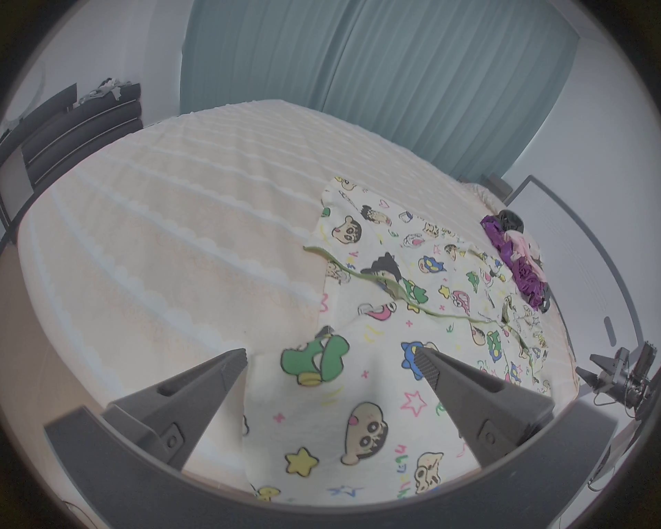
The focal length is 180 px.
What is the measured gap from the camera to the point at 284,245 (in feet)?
0.657

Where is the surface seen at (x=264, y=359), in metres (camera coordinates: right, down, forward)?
(-0.050, 0.072, 0.122)

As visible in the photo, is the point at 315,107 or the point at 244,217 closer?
the point at 244,217

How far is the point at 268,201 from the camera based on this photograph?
0.237 metres

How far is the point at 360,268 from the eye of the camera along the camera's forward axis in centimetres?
20.8

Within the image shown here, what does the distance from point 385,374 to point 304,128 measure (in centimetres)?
73.8

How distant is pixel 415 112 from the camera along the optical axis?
1.024 meters

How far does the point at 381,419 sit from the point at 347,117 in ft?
5.486

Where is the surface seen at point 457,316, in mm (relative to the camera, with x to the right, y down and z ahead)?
(177, 73, 210)

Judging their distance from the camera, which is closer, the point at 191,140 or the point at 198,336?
the point at 198,336

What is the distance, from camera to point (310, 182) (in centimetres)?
30.6

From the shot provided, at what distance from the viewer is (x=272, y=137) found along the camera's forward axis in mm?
405

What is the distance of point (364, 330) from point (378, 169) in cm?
48.8

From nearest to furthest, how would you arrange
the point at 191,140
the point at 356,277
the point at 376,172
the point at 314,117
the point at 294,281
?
the point at 294,281 < the point at 356,277 < the point at 191,140 < the point at 376,172 < the point at 314,117

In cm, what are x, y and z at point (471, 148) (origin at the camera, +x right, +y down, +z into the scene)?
(122.7, -100.5, 111.6)

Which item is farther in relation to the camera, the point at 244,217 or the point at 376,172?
the point at 376,172

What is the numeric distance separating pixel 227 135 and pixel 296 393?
52.7 centimetres

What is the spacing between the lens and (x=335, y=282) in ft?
0.611

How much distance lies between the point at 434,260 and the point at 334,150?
1.367 ft

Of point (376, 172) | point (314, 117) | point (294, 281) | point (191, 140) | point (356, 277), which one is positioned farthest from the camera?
point (314, 117)

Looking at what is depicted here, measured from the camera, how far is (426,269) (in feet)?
0.844

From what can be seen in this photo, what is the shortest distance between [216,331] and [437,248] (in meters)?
0.352

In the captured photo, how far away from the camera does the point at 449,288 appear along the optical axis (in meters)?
0.239
